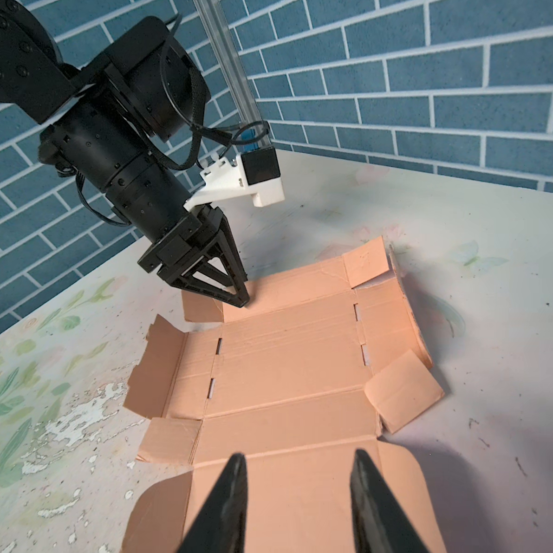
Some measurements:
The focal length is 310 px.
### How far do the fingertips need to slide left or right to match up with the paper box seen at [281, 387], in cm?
Left by 0.8 cm.

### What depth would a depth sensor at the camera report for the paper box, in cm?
26.7 cm.

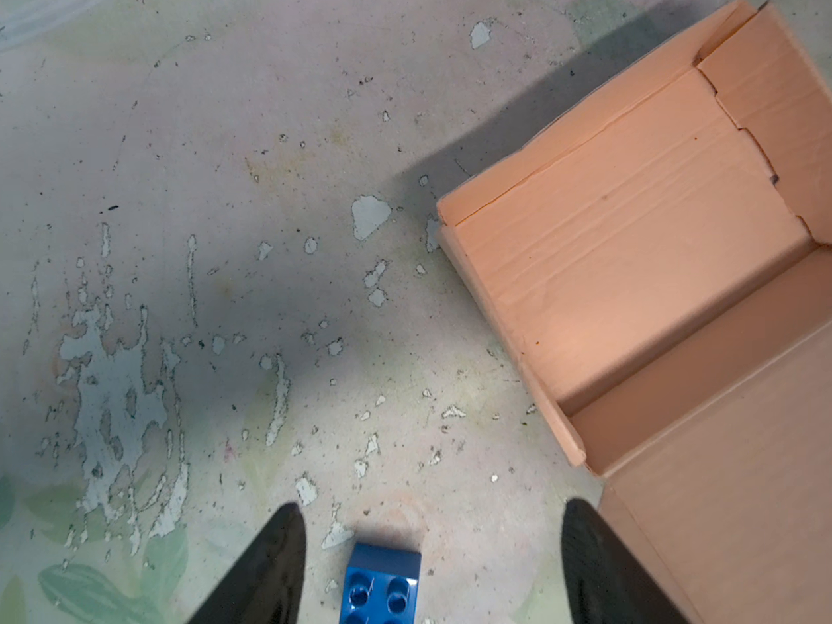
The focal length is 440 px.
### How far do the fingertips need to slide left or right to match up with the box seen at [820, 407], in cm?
Right by 13.8 cm.

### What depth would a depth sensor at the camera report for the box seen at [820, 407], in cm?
15.6 cm.

